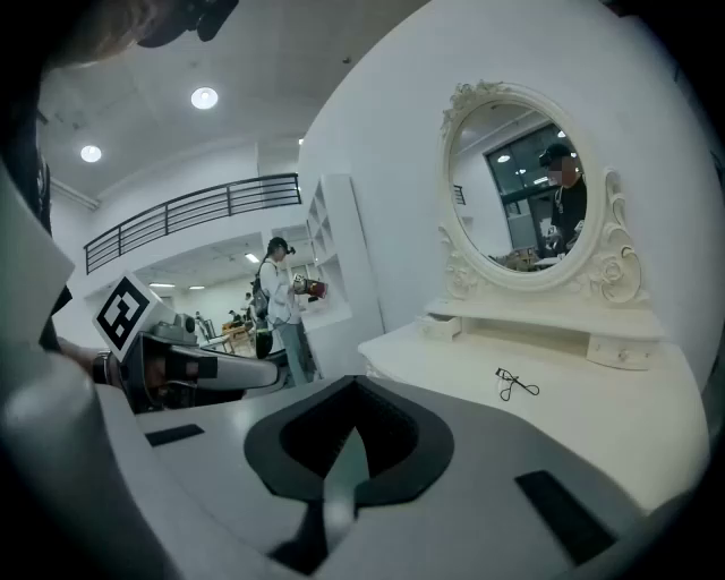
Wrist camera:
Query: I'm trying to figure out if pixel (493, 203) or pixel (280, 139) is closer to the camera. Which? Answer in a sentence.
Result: Pixel (493, 203) is closest.
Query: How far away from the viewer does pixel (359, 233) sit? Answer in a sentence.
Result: The depth is 1.31 m.
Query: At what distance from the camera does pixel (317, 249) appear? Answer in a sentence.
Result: Pixel (317, 249) sits about 1.81 m away.
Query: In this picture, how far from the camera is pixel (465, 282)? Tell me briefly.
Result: 0.61 m, roughly.
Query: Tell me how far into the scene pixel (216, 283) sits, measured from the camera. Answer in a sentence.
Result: It's about 3.75 m away.
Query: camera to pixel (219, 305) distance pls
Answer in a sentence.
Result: That's 3.77 m.
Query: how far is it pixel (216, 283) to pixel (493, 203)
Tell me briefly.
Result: About 5.39 m, straight-line.
